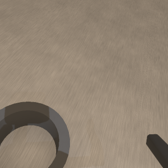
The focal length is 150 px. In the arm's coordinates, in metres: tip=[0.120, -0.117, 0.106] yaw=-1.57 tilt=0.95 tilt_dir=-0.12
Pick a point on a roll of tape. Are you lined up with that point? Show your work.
Roll of tape: at (8, 124)
Spot straight below the gripper: (62, 161)
Error right in the image ≈ -0.068 m
Error up in the image ≈ 0.048 m
Image right, in the arm's axes = (cos(yaw), sin(yaw)) = (cos(-1.57), sin(-1.57)) = (0.001, -1.000)
Image up, in the arm's axes = (-sin(yaw), cos(yaw)) = (1.000, 0.001)
Move = error right · image right + error up · image up = -0.068 · (0.001, -1.000) + 0.048 · (1.000, 0.001) = (0.048, 0.068) m
Target = tip + move = (0.120, -0.117) + (0.048, 0.068) = (0.168, -0.049) m
Distance to move = √(0.048² + 0.068²) = 0.083 m
Lined up (within 0.02 m)? 0.083 ≥ 0.02, so no
